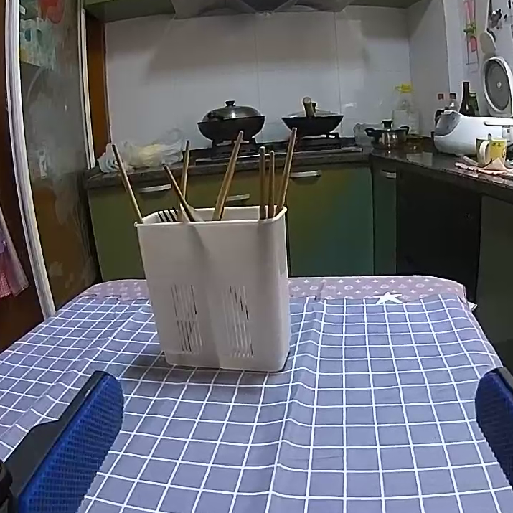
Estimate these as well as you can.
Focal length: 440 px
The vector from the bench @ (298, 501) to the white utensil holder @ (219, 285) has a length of 8.3 inches.
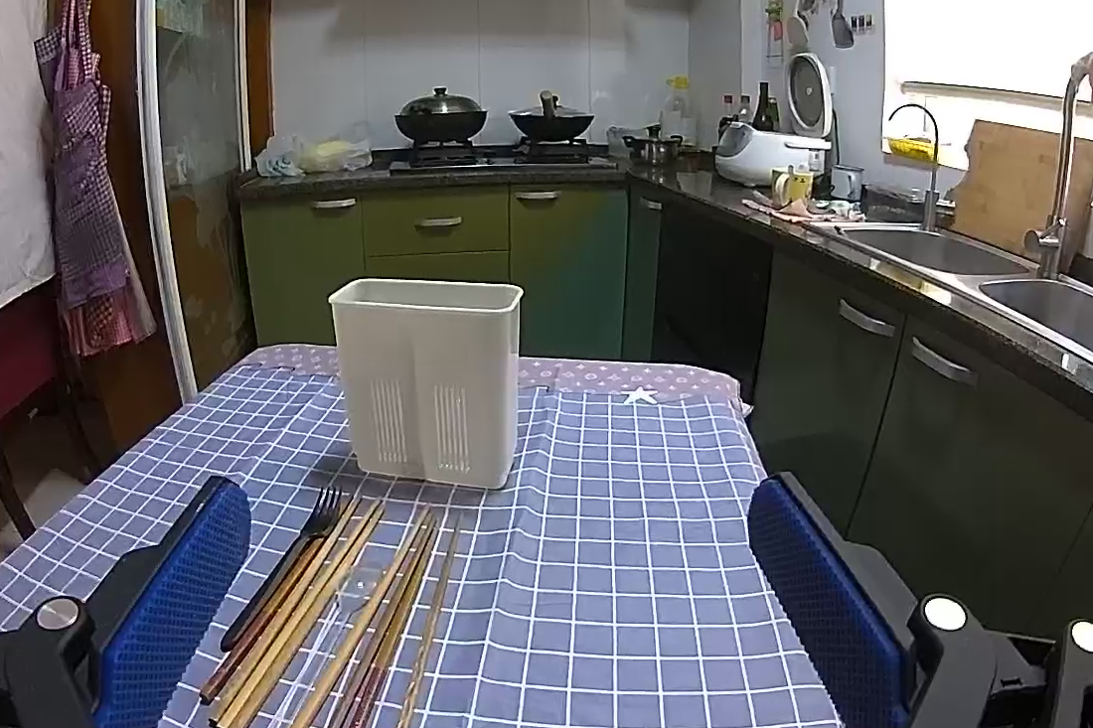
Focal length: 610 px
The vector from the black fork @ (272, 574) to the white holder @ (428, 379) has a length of 7.4 inches.
